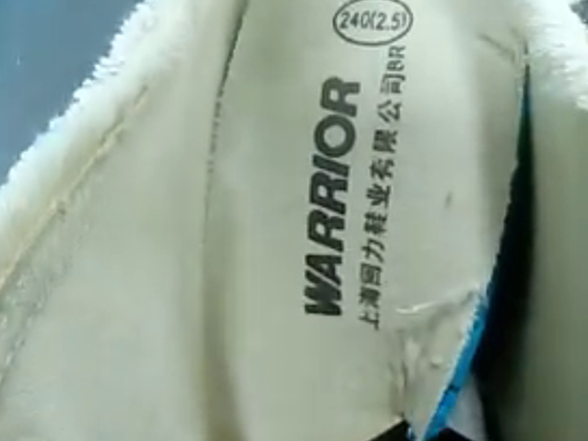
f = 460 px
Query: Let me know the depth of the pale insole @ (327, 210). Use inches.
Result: Depth: 3.4 inches.
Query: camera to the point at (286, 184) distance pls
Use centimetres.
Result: Looks like 8.7 centimetres.
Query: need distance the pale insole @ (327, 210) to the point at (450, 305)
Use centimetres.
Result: roughly 2.9 centimetres
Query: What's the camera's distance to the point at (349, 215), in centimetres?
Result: Roughly 8.5 centimetres.
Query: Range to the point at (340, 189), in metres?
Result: The camera is 0.085 metres from the point at (340, 189).
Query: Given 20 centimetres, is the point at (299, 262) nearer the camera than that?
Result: yep
